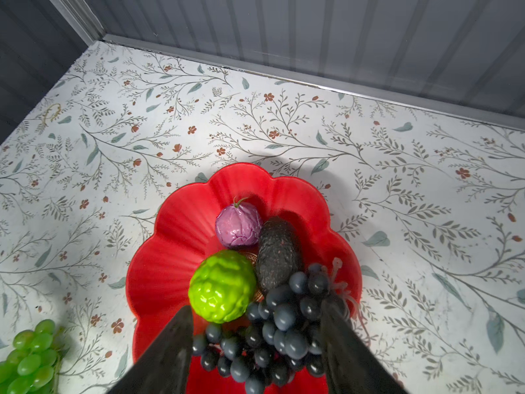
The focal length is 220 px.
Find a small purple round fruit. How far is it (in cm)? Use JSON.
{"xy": [237, 223], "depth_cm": 25.5}
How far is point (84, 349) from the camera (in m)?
0.282
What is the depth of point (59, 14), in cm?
52.4
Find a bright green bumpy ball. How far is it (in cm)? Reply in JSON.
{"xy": [222, 286], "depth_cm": 21.8}
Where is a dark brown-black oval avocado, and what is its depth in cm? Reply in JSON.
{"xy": [278, 252], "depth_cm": 23.6}
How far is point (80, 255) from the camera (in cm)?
33.3
